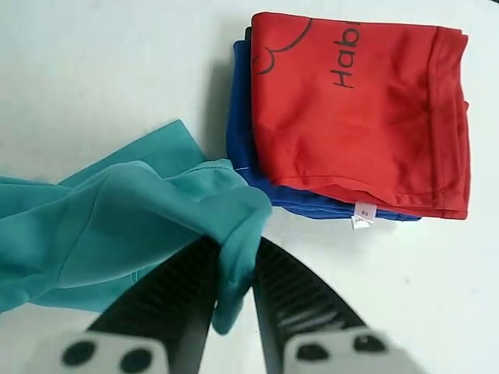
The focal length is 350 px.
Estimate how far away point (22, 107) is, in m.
0.270
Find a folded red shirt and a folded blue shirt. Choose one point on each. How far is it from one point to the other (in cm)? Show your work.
Folded red shirt: at (351, 109), depth: about 25.5 cm
Folded blue shirt: at (240, 117), depth: about 25.8 cm
Offset in the image plane: about 8.0 cm
Depth offset = 25.8 - 25.5 = 0.3 cm
Distance = sqrt(offset in the image plane^2 + depth offset^2) = sqrt(8.0^2 + 0.3^2) = 8.0 cm
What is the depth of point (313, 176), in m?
0.224
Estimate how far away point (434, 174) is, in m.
0.245
